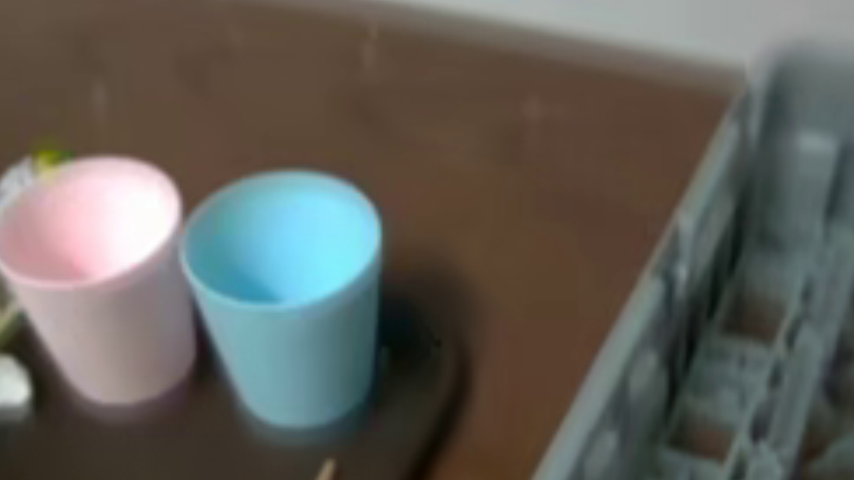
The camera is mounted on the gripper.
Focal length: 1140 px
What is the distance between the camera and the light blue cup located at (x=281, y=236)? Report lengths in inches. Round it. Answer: 18 in.
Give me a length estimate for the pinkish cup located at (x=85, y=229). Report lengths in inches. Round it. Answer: 4 in.
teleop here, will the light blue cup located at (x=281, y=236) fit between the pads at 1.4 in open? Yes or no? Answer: No.
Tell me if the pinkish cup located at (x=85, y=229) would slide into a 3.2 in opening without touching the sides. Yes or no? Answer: Yes.
